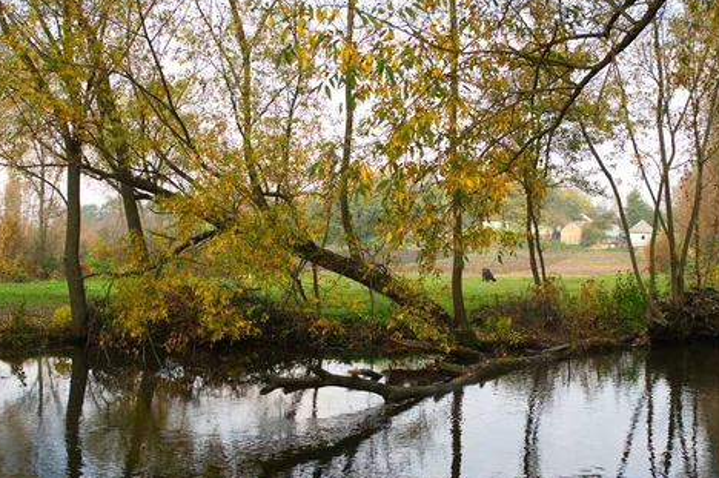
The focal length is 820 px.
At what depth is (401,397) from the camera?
13.6m

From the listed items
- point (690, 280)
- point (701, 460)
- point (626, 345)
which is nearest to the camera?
point (701, 460)

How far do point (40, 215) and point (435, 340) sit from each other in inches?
883

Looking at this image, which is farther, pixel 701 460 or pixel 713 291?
pixel 713 291

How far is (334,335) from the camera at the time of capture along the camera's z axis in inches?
817

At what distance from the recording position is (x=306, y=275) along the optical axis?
64.8 feet

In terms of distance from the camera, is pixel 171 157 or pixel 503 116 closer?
pixel 503 116

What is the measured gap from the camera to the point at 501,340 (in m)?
19.8

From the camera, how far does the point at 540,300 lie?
864 inches

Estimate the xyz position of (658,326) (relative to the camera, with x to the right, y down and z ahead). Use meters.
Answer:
(7.84, 2.30, 21.39)

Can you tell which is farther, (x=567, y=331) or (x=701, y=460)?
(x=567, y=331)

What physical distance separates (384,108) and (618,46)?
1955mm

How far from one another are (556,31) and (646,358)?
13.5 metres

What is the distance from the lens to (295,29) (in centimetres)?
675

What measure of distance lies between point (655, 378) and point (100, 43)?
1286cm

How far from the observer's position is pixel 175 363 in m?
19.1

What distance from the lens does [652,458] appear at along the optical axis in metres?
10.5

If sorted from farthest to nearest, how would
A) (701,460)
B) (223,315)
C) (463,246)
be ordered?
(223,315) → (701,460) → (463,246)

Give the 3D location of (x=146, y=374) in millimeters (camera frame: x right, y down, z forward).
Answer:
(-4534, 2884, 17751)

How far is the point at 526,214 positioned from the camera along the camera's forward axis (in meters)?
23.0

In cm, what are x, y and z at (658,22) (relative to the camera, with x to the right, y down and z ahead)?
(756, -548, 2064)

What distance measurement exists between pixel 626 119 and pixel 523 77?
441 inches

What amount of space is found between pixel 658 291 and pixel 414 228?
19.0 m
